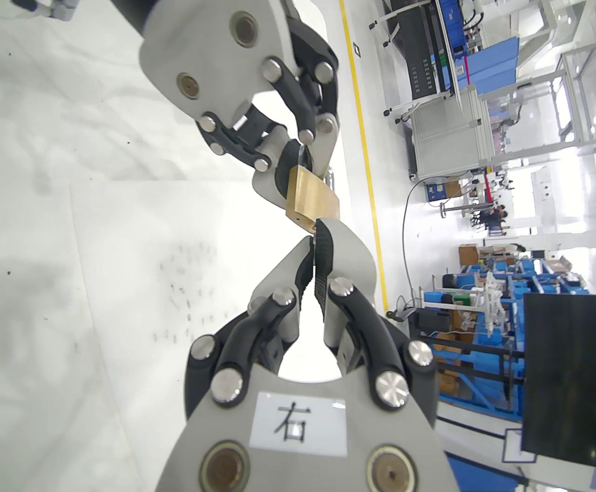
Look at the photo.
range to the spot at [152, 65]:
94 mm
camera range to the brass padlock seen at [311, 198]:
121 mm
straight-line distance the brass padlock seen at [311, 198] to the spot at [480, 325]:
3296 mm
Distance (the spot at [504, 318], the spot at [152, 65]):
3552 mm
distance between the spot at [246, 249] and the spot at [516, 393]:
2665 mm
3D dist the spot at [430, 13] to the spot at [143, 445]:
3776 mm
